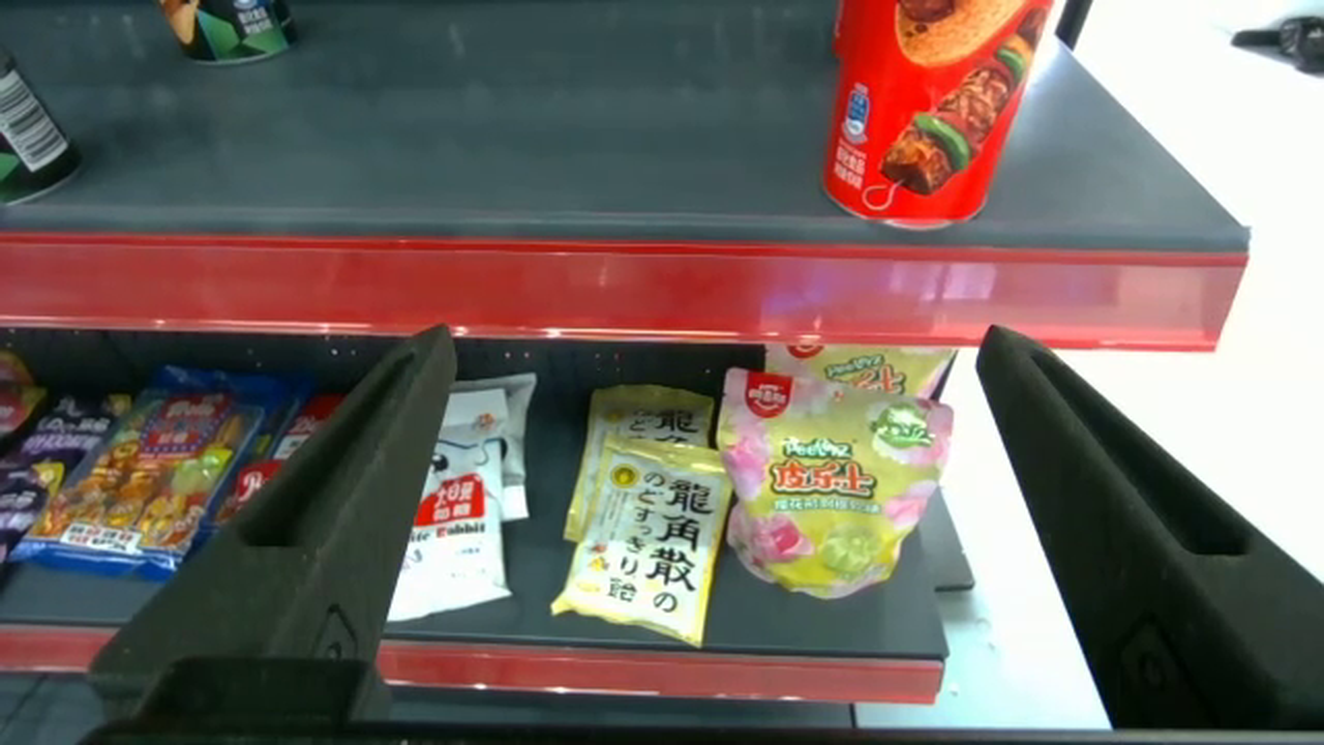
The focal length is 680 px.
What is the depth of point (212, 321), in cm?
27.5
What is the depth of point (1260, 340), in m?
1.64
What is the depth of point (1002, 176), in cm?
29.3
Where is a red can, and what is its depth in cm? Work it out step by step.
Location: (936, 52)
Edges: (837, 100), (1012, 117)
Size in pixels = sqrt((1012 - 837)^2 + (117 - 100)^2) = 176 px
Real size ≈ 6.1 cm
Depth = focal length * real size / size in pixels = 680 * 6.1 / 176 = 23.6 cm
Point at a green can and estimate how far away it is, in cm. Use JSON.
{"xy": [38, 154], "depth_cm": 28.8}
